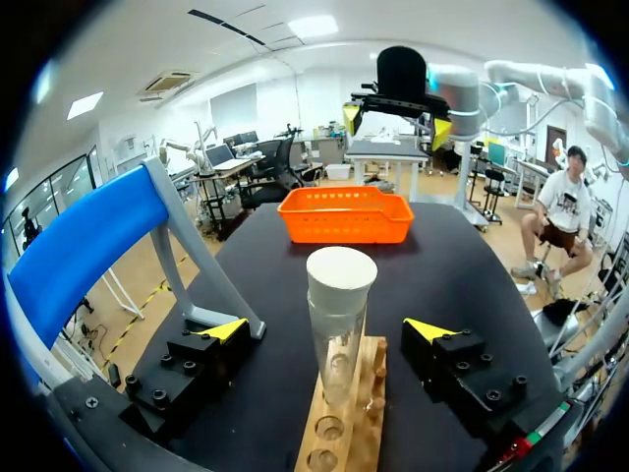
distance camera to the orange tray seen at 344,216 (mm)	420
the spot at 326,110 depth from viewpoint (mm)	4199
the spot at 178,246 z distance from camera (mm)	2121
